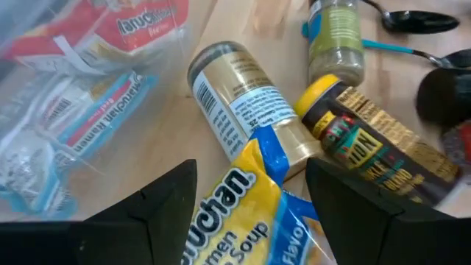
Is it wrong to say the pale spice jar at <335, 37> isn't to the right of the gold can at <243, 103>?
1) no
2) yes
2) yes
Which edge of the photo, right or left, is the pale spice jar at <335, 37> nearer to?
1) left
2) right
2) right
After a horizontal flip of the picture, which one should I tell a viewer is the leftmost, the yellow lid at <317, 93> or the gold can at <243, 103>?
1) the gold can
2) the yellow lid
2) the yellow lid
If y increases upward from the bottom of the image, is the y of the pale spice jar at <335, 37> minus the y of the yellow lid at <317, 93> negative or positive?
1) negative
2) positive
2) positive
To find the yellow lid at <317, 93> in a copy of this photo flipped top-to-bottom, should you look on the left or right?
1) left
2) right
2) right
